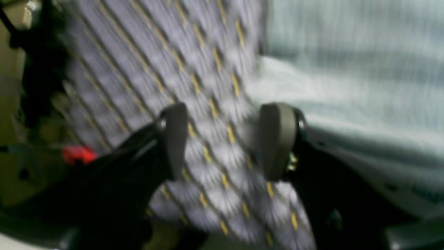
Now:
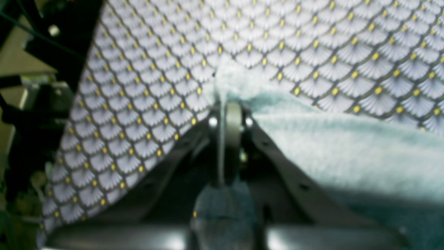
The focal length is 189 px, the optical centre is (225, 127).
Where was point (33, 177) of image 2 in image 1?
[54, 100]
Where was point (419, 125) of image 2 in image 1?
out of view
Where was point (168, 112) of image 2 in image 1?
out of view
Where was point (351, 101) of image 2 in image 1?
out of view
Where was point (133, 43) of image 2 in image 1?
out of view
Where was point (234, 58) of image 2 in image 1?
out of view
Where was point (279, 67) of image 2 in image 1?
out of view
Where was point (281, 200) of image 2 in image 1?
on the gripper
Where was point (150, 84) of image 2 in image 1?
out of view
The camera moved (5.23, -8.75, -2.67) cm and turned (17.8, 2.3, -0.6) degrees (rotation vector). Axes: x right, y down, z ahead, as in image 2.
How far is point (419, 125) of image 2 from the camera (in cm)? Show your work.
Same point in image 1: out of view, so can't triangulate
Depth by eye ≈ 17.4 cm
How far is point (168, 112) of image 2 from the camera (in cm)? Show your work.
Same point in image 1: out of view, so can't triangulate
Depth by eye ≈ 23.7 cm
